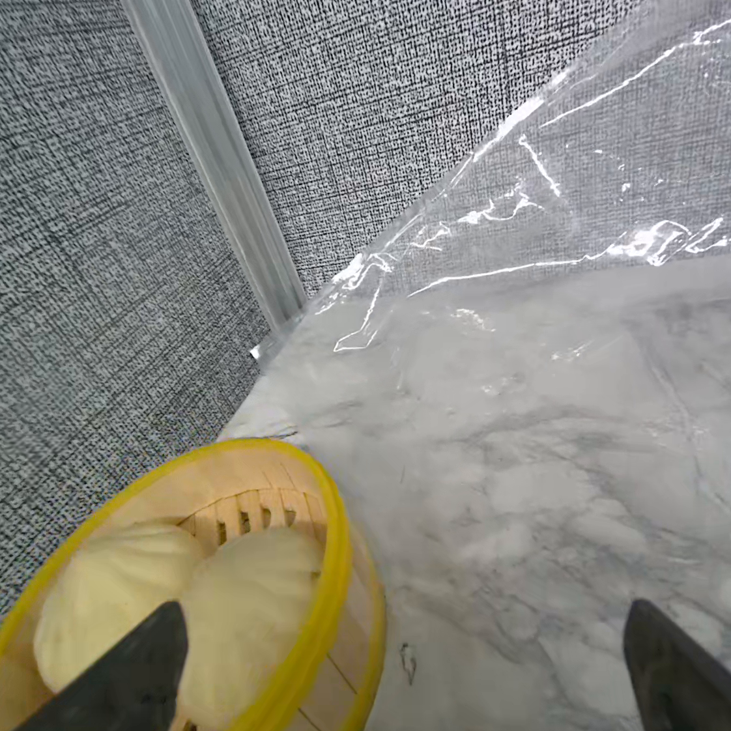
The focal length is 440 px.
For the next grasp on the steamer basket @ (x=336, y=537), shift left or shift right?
Left.

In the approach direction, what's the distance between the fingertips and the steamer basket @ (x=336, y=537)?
6.9cm.

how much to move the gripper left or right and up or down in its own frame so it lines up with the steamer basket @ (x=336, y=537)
Left 2.3cm, down 5.0cm.

